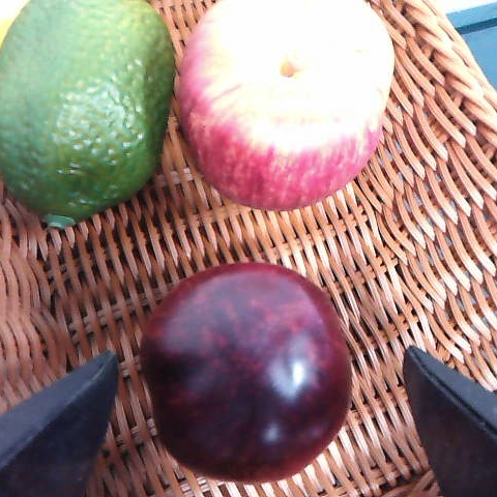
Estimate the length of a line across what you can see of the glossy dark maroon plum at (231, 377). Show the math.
True size ≈ 5.3 cm
Edge pixels: (150, 397), (347, 349)
Size in the image = √((347 - 150)² + (397 - 349)²) = 203 px
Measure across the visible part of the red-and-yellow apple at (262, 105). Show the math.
True size ≈ 6.3 cm
Edge pixels: (178, 105), (385, 105)
Size in the image = 385 - 178 = 207 px
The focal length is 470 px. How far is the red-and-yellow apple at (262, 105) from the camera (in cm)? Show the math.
Distance from the camera = focal length × true size / size in the image = 470 × 6.3 / 207 = 14.3 cm
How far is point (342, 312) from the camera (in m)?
0.181
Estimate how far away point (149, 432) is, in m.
0.161
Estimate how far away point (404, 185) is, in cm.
18.3
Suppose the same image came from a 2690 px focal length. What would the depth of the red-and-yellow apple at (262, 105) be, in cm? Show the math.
Distance from the camera = focal length × true size / size in the image = 2690 × 6.3 / 207 = 81.9 cm
